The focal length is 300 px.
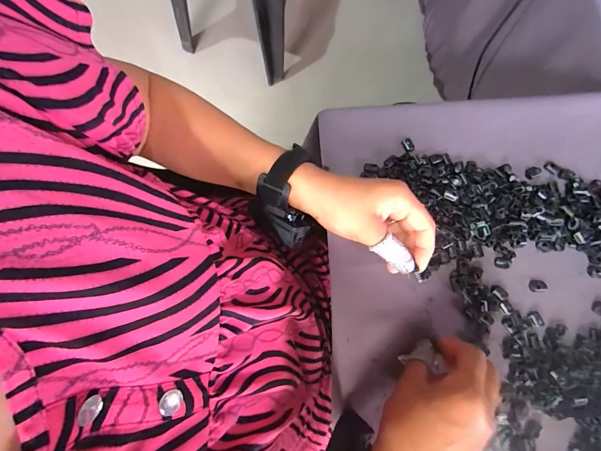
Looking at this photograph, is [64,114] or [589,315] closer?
[64,114]

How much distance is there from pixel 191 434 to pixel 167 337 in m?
0.062

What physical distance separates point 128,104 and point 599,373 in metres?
0.510

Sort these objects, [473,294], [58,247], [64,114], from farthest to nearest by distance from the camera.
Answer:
1. [473,294]
2. [64,114]
3. [58,247]

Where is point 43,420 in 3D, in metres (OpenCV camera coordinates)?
(-0.113, 0.086, 0.133)

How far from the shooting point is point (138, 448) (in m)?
0.163

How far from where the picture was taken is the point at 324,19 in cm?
103.5

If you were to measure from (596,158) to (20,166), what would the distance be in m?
0.533

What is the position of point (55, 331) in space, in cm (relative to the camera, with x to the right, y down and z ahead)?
(-11.2, 4.9, 14.0)

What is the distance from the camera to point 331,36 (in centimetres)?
102.7

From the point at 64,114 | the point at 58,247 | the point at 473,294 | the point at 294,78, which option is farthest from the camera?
the point at 294,78

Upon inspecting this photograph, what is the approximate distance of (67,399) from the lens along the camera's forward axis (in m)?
0.144

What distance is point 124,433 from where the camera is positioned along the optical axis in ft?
0.528

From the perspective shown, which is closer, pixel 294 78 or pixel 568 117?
pixel 568 117

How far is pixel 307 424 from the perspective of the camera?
36.7 cm

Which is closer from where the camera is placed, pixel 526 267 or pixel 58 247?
pixel 58 247

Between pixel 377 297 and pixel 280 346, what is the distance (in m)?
0.114

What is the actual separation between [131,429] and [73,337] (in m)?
0.061

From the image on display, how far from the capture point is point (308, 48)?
3.328 ft

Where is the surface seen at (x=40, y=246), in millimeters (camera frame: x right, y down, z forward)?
(-118, 10, 139)

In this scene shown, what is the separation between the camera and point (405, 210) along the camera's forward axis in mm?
272

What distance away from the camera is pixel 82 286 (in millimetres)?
143

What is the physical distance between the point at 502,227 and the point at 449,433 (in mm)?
215
